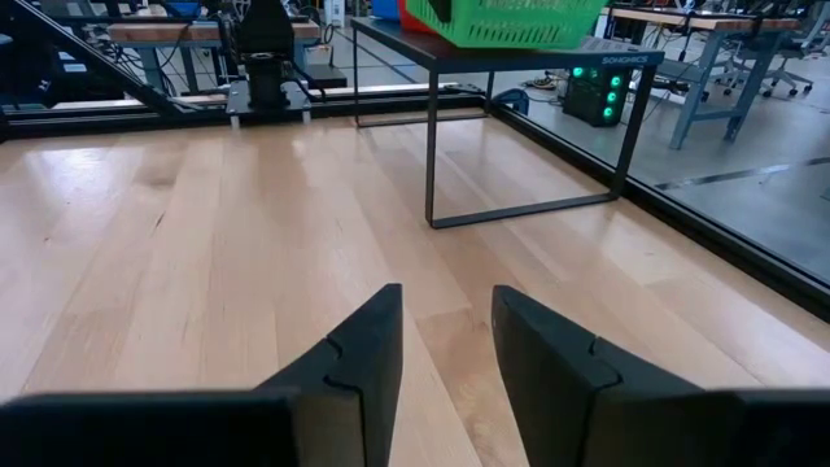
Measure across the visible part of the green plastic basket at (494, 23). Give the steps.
Actual span ≈ 14.5 cm
Opposite edges: (426, 24), (592, 24)
Apparent span = 592 − 426 = 166 px
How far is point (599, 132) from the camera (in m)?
3.120
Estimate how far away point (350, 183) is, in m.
0.485
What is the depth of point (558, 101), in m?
3.738
